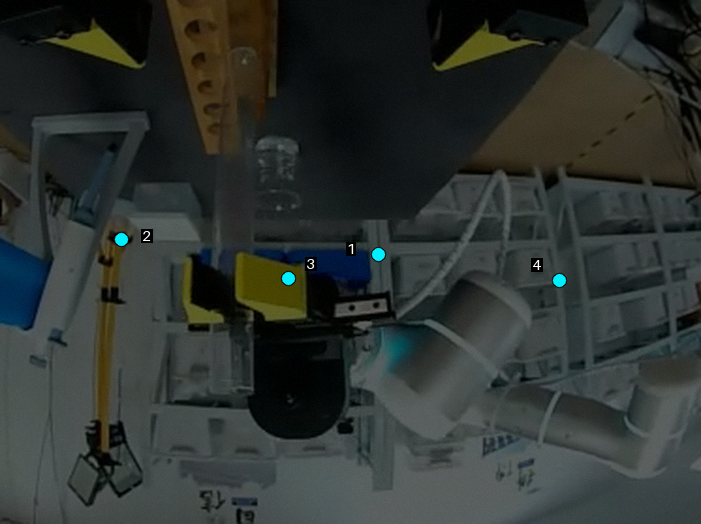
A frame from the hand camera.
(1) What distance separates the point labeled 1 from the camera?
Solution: 2.05 m
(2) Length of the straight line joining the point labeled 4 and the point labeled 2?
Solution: 2.46 m
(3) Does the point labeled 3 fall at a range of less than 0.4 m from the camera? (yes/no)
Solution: Yes
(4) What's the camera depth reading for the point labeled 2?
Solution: 1.66 m
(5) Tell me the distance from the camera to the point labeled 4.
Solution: 2.23 m
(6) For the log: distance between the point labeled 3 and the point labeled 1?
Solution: 1.88 m
